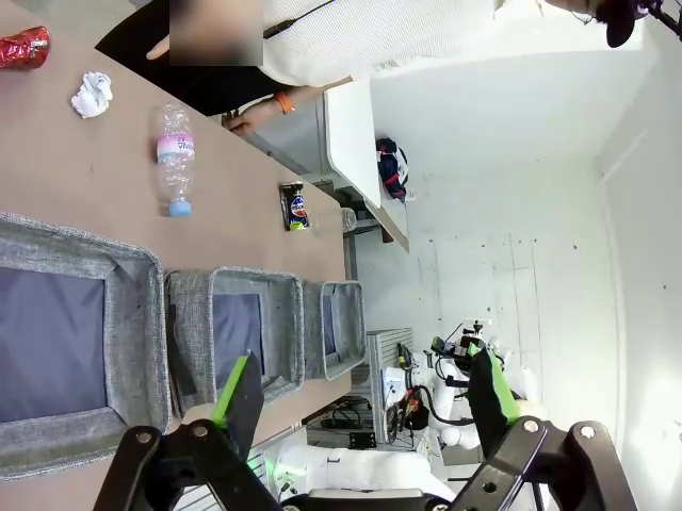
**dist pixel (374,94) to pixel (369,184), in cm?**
Between pixel (374,94) and pixel (369,184), the distance is 99.6 centimetres.

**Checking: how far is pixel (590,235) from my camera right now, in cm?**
The distance between the lens and pixel (590,235) is 309.2 centimetres.

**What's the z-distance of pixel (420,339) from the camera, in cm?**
Measured from the camera, pixel (420,339) is 355.3 centimetres away.

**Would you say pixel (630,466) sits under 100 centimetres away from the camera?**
No.

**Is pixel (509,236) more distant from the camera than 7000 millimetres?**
No.

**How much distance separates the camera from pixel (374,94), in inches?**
The range from the camera to pixel (374,94) is 89.8 inches.

